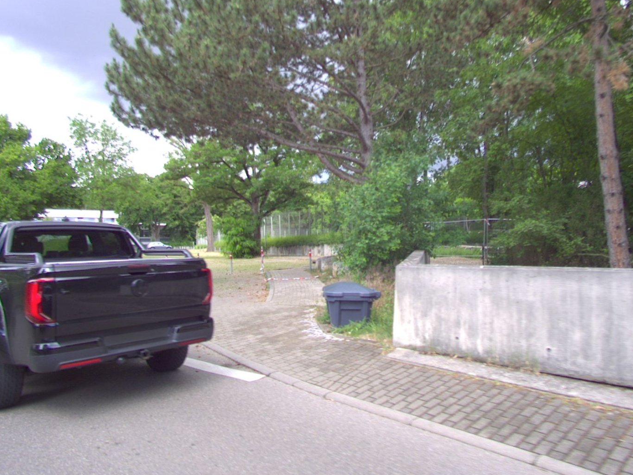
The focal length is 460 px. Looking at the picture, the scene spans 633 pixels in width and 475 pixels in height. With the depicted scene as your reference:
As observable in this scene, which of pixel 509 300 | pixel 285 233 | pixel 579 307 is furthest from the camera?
pixel 285 233

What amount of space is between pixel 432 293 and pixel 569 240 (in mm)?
8805

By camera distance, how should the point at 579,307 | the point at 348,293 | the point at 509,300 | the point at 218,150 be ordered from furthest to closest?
the point at 218,150 > the point at 348,293 > the point at 509,300 > the point at 579,307

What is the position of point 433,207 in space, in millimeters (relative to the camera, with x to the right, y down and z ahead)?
(3185, -775, 12465)

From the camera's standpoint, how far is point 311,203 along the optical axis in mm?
37232

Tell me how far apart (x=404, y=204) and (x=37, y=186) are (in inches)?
1336

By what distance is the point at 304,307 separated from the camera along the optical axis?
8.88 metres

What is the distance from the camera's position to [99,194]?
37.9 m

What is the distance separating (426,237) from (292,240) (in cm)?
2664

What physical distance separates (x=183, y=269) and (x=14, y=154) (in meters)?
39.6

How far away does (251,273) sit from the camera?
1760 cm

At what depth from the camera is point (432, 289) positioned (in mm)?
5396

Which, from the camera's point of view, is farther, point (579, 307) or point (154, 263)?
point (579, 307)

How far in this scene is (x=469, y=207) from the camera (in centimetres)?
1275

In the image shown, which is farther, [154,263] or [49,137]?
[49,137]

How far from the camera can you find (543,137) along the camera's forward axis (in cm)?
1541

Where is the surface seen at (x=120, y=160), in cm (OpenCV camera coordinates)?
(-1805, -694, 4332)

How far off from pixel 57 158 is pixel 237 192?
16.2m

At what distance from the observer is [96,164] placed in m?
39.2

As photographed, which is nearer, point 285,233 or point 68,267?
point 68,267

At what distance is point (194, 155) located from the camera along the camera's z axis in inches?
1249

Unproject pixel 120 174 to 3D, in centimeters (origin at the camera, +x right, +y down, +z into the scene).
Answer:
(-1675, -527, 4007)

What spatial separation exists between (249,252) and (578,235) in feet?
85.2
